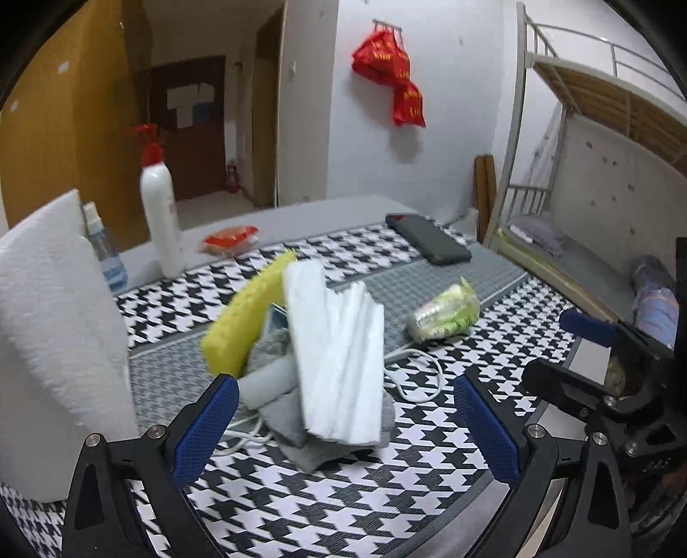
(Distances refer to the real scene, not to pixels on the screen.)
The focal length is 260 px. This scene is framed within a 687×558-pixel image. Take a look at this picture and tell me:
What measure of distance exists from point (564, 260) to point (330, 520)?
158.7cm

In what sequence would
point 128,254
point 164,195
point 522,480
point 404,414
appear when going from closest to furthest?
point 522,480
point 404,414
point 164,195
point 128,254

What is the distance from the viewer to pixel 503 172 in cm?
104.4

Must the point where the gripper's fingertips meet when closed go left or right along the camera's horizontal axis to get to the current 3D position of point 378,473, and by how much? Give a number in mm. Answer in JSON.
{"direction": "right", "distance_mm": 21}

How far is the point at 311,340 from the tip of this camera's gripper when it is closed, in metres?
0.032

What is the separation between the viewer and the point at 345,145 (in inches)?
47.95

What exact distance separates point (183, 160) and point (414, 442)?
3904 mm

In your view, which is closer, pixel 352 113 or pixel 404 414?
pixel 404 414

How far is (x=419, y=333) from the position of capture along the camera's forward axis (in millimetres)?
216

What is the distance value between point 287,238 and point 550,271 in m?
1.282

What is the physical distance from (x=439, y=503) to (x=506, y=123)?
2560 mm

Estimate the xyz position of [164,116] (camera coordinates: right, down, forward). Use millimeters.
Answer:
(-2332, -2340, 2176)

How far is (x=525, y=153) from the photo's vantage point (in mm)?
1550

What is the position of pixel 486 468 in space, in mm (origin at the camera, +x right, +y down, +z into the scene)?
(98, 119, 138)

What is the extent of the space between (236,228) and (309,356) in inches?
11.09

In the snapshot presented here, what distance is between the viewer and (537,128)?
1.353 meters

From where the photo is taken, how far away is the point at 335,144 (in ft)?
3.898

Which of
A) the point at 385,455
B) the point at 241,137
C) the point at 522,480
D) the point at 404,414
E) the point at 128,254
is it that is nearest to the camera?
the point at 522,480

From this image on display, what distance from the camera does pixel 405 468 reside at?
144 millimetres

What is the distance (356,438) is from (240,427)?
87mm

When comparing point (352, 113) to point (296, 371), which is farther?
point (352, 113)

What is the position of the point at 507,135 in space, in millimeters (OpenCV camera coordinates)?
(1392, -1404, 1629)

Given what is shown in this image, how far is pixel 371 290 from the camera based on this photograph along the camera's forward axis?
295 mm

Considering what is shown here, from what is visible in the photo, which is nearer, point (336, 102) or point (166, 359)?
point (166, 359)

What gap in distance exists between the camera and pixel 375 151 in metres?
1.325

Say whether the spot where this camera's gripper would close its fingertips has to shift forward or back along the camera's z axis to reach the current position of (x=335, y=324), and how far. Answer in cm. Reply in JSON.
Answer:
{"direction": "forward", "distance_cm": 4.0}

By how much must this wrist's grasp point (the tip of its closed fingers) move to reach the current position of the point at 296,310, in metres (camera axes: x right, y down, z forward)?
(-0.031, -0.027, 0.035)
